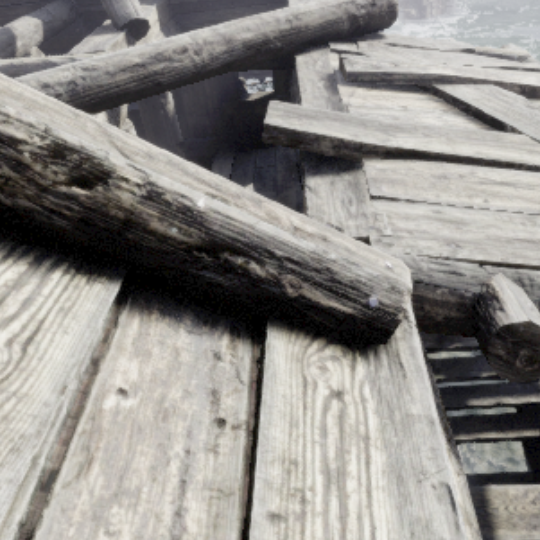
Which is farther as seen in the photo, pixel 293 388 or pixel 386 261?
pixel 386 261

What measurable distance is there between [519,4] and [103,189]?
33.3m

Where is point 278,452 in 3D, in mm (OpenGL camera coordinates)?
(28, -466, -1502)

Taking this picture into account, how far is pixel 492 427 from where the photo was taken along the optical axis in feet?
23.5

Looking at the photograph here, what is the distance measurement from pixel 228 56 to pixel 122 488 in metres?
4.44

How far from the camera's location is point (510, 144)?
3.51 metres

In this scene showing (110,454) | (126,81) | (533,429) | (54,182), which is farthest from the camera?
(533,429)

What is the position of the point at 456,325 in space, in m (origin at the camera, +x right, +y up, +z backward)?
(0.83, -0.24, -2.53)

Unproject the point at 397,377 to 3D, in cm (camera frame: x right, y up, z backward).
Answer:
(43, -35, -190)

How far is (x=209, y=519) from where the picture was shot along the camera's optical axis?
135 cm

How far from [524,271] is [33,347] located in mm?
2042

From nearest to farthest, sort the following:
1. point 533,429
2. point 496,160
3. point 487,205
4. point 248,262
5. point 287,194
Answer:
point 248,262 → point 487,205 → point 496,160 → point 533,429 → point 287,194

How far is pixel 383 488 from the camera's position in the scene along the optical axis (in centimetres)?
157

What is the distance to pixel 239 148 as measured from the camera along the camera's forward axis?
1195 centimetres

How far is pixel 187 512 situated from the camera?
1341 mm

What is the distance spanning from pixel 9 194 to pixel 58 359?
57cm

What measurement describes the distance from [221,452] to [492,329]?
52.0 inches

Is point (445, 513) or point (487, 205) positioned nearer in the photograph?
point (445, 513)

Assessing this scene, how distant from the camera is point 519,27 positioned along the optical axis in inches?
1001

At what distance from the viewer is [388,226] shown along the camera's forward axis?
2675mm

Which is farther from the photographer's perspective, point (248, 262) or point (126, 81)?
point (126, 81)

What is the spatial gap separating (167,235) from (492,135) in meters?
2.64

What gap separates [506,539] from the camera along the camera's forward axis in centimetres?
445
